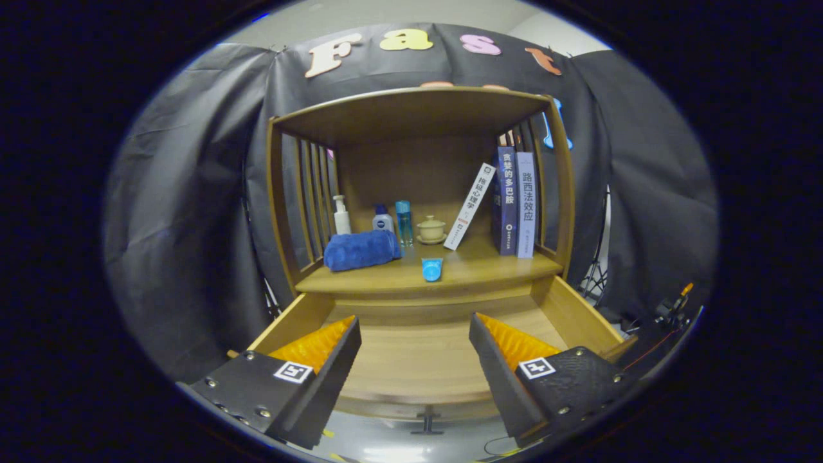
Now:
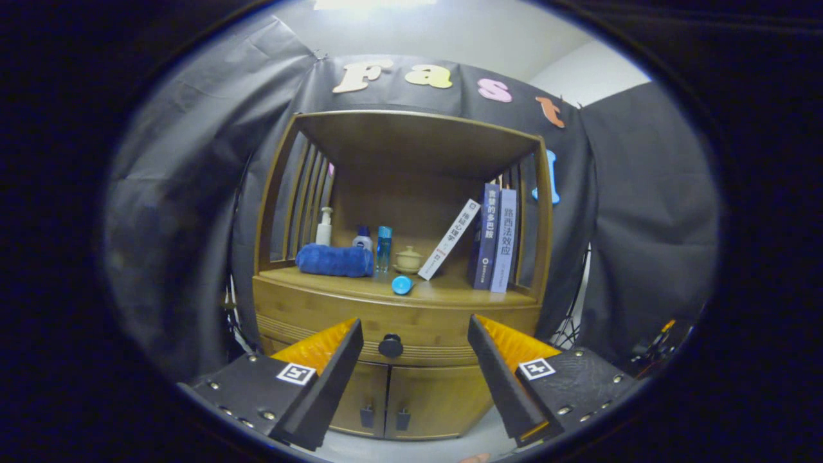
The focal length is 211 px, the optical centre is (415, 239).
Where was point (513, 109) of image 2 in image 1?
[505, 61]
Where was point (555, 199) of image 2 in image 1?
[569, 146]
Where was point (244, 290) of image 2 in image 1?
[282, 293]
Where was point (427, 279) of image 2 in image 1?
[453, 249]
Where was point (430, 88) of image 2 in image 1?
[411, 51]
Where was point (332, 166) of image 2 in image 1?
[330, 151]
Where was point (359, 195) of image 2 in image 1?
[366, 173]
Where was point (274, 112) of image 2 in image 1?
[251, 115]
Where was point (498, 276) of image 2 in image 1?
[523, 242]
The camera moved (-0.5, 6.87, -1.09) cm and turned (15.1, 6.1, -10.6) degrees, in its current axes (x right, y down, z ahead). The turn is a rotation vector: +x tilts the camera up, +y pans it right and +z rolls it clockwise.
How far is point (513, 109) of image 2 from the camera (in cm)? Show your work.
In image 1: (505, 61)
Lens distortion: too large to triangulate
Depth ~ 86.3 cm
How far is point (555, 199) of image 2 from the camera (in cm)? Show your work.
In image 1: (569, 146)
Lens distortion: too large to triangulate
Depth ~ 83.1 cm
